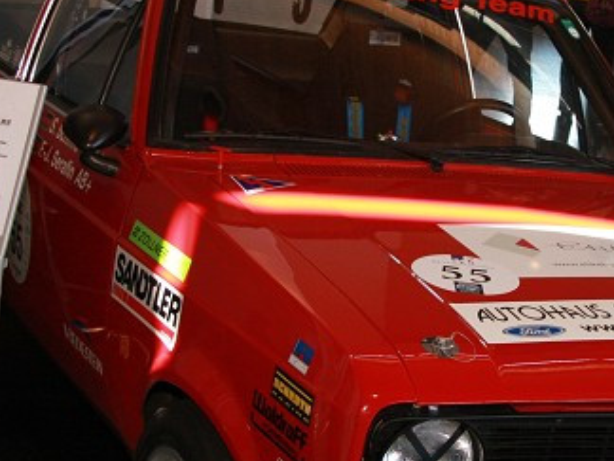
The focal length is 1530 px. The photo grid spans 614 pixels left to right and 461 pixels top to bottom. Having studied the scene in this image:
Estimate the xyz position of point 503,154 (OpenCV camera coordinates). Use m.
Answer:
(0.51, -0.20, 3.98)

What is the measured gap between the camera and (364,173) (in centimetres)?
374

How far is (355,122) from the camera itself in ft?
12.9

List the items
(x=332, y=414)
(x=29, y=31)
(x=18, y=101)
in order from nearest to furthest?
(x=332, y=414) → (x=18, y=101) → (x=29, y=31)

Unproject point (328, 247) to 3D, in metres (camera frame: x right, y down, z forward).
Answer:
(0.05, 0.04, 3.16)

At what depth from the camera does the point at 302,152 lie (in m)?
3.76

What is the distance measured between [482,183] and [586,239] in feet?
1.47

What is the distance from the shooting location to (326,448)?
2.66 m

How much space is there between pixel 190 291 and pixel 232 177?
42 cm

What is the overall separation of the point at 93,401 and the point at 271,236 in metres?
0.92

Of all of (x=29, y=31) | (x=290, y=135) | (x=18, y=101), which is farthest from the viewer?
(x=29, y=31)

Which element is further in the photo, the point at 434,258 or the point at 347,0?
the point at 347,0

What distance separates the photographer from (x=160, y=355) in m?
3.30

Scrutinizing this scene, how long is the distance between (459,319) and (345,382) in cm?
33

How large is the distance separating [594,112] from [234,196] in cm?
131

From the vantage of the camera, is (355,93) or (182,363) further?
(355,93)

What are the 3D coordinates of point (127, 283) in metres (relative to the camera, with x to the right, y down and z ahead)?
(-0.41, 0.12, 3.55)

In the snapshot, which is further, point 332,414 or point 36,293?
point 36,293

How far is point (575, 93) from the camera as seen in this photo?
4247mm

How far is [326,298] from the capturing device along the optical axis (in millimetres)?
2881

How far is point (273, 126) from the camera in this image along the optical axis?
3837 mm

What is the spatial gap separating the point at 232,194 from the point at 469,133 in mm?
872

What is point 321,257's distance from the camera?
10.2ft
